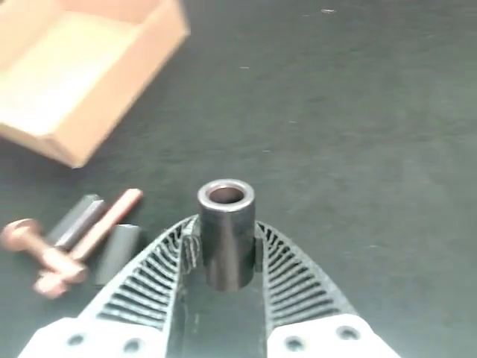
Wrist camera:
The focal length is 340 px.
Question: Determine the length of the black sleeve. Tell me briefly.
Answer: Somewhere around 4.0 centimetres.

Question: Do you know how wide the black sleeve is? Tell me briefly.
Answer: About 1.8 centimetres, judging by the image.

